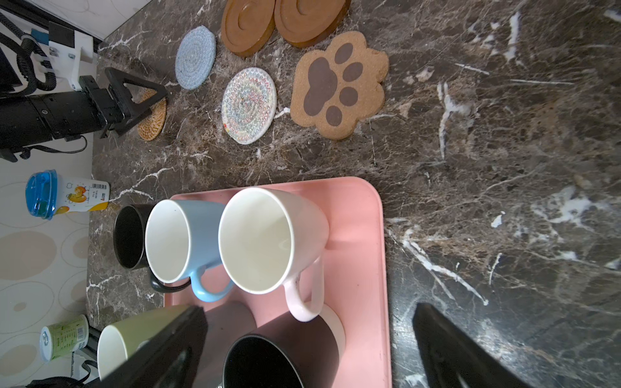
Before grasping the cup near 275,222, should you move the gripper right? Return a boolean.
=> False
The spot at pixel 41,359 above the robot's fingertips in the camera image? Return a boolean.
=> False.
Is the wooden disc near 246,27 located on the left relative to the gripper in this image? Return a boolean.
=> True
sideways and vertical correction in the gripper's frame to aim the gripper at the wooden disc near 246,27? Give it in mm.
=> It's 92mm to the left and 149mm up in the gripper's frame.
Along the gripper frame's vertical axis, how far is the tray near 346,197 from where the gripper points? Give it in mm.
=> In the tool frame, the vertical correction needed to align with the tray near 346,197 is 29mm down.
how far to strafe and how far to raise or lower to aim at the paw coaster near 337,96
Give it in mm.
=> Slide 36mm to the right and 67mm up.
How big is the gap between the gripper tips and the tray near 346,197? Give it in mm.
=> Close to 167mm.
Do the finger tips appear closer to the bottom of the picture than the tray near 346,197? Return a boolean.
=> True.
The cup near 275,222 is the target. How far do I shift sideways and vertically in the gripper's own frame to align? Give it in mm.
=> The sideways and vertical offset from the gripper's axis to the cup near 275,222 is 36mm to the left and 49mm down.
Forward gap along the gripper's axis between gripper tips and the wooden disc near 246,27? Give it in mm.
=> 343mm or so.
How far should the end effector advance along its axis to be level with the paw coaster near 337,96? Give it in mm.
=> I'd say 217mm.
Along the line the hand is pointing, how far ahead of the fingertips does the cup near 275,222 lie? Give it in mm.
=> 140mm or so.
